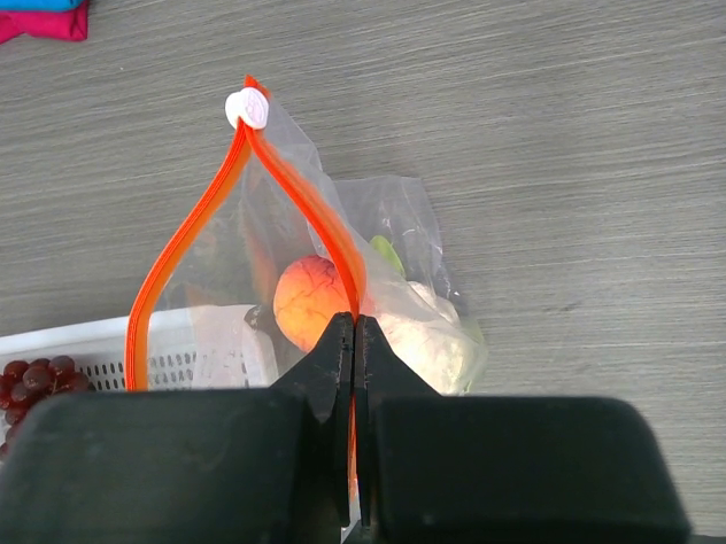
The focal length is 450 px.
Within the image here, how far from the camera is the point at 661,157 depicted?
0.340 meters

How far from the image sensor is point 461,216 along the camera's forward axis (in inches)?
14.66

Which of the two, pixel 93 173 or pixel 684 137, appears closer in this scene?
pixel 684 137

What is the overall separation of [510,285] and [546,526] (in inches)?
13.97

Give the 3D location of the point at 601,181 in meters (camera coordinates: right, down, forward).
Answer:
(0.187, -0.071, 0.349)

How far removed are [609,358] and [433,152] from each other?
21.9cm

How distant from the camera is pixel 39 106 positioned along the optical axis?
451 millimetres

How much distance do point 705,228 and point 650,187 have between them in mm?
50

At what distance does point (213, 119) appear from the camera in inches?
16.26

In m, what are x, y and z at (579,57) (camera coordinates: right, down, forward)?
(0.169, -0.168, 0.347)

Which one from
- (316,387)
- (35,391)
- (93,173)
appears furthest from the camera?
(93,173)

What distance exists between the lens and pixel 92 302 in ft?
1.479

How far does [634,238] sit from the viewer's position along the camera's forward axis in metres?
0.346

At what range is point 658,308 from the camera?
0.346 m

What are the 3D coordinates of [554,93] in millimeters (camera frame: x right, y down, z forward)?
(151, -141, 353)

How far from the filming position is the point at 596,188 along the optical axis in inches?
13.78

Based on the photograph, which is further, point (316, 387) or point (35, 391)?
point (35, 391)

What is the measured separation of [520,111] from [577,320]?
174 millimetres

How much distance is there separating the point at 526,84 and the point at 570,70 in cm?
3.4

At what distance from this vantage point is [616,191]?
347 millimetres

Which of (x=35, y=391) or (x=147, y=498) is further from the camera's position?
(x=35, y=391)

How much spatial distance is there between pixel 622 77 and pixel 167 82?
1.290 feet

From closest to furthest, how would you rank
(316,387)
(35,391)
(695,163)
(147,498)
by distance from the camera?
(147,498) < (316,387) < (695,163) < (35,391)
